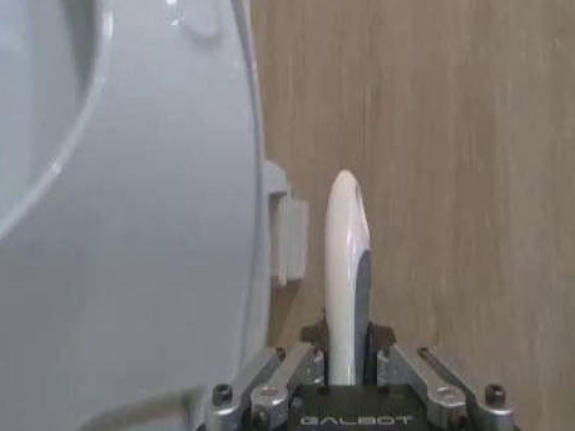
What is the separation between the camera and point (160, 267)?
18.5 cm

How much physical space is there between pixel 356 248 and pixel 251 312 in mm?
68

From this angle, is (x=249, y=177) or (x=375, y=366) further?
(x=249, y=177)

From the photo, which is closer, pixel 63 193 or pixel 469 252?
pixel 63 193

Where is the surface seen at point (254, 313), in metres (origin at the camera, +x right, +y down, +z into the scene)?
(-0.017, 0.041, 0.228)

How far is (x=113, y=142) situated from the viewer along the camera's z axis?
0.574ft

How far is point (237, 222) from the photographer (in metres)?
0.215

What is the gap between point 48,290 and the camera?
15.6 cm

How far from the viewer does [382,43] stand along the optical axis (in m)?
0.529

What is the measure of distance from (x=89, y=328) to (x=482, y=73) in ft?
1.371

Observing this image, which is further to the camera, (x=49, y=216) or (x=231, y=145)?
(x=231, y=145)

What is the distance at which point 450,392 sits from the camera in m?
0.122

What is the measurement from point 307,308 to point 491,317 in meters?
0.259

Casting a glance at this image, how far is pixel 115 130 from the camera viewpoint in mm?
176

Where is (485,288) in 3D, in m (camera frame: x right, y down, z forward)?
(0.205, 0.057, 0.404)

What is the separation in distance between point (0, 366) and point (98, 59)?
9.5 cm

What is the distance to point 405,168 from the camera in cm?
48.7
